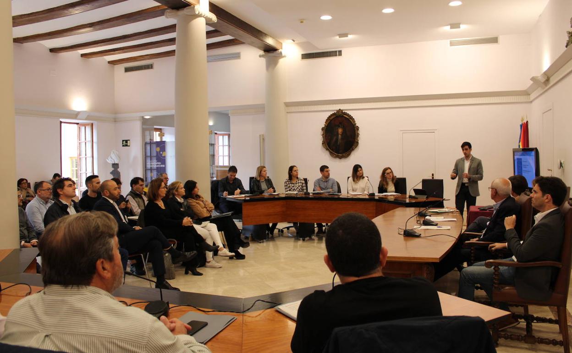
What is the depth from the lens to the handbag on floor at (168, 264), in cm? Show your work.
Opposite edges: (168, 253), (170, 280)
True size across the line of sight: about 32.0 cm
Apparent size = sqrt((170 - 168)^2 + (280 - 253)^2) = 27 px
Focal length: about 440 px
Distance from the camera = focal length * true size / apparent size = 440 * 32.0 / 27 = 521.5 cm
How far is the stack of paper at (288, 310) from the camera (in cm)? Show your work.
Opposite edges: (274, 308), (298, 308)
True size across the line of sight: about 10.8 cm
Apparent size = 298 - 274 = 24 px
Distance from the camera = focal length * true size / apparent size = 440 * 10.8 / 24 = 198.0 cm
